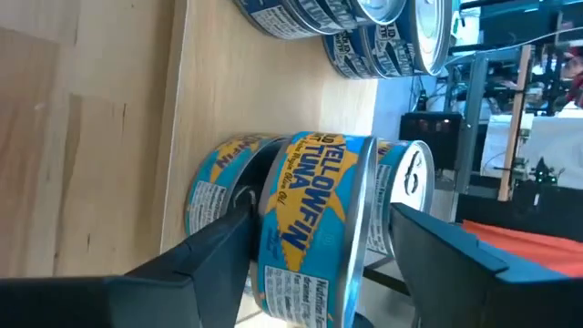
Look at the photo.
Question: Taking the spot at pixel (90, 67) as the closer one, how much farther is the spot at pixel (490, 24)? [m] Leave out the unit.
Answer: 2.76

Question: Is the matching blue-and-yellow tin near (214, 186) more distant from the camera than 0.08 m?
Answer: yes

Question: Estimate the distance from the camera to the spot at pixel (509, 222). [m] Leave out the unit.
Answer: 3.69

Question: Depth to the spot at pixel (91, 110), please. [m] Leave out the unit.
Answer: 0.15

Question: Is it the spot at pixel (286, 107) or the spot at pixel (506, 226) that's closer to the camera?
Answer: spot at pixel (286, 107)

Question: Distance from the matching blue-and-yellow tin near (214, 186) to the spot at pixel (286, 107)? [m] Leave out the unit.
Answer: 0.08

Question: What's the depth to the spot at pixel (528, 17)? [m] Leave out the unit.
Answer: 2.69

